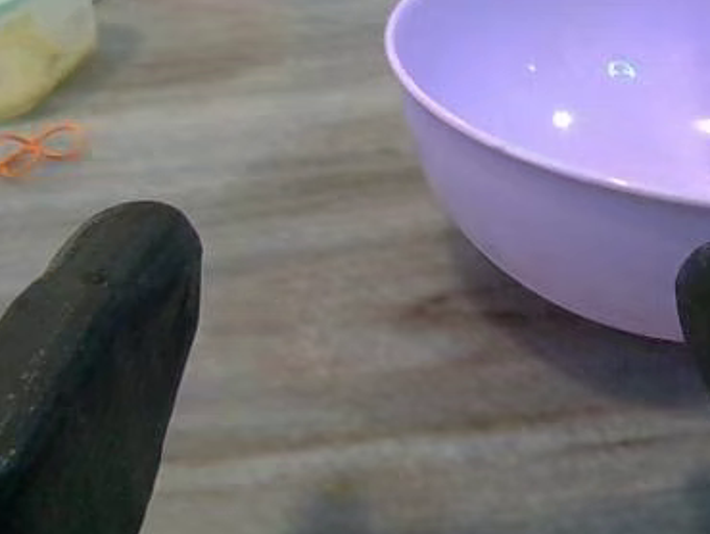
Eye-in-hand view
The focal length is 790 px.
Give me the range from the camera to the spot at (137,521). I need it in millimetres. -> 83 millimetres.
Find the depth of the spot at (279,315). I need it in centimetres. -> 19.5 centimetres.
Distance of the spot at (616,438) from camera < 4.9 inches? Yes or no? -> No.
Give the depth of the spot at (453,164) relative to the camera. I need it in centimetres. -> 16.1 centimetres.
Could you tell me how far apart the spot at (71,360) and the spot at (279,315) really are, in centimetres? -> 12.7 centimetres.
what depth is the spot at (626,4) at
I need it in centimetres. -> 21.8 centimetres.
